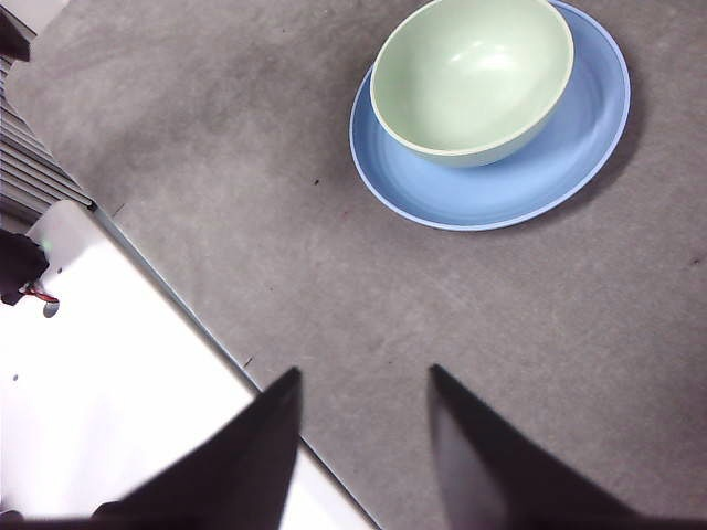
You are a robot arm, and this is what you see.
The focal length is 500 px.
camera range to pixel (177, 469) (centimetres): 7.8
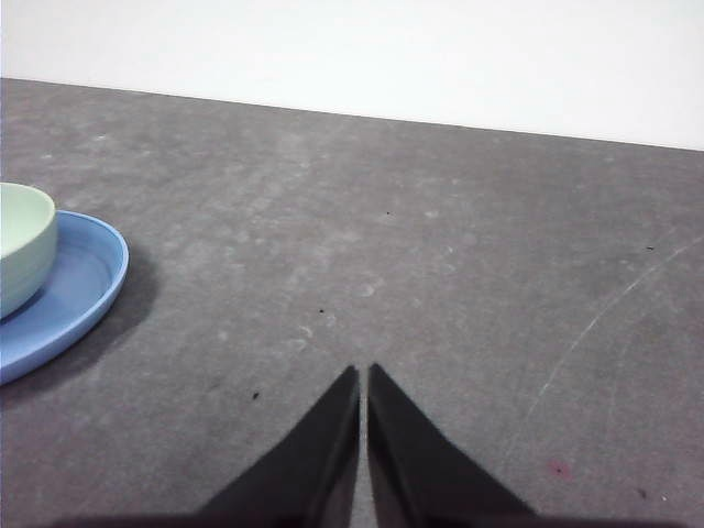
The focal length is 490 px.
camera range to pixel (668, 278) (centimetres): 39.0
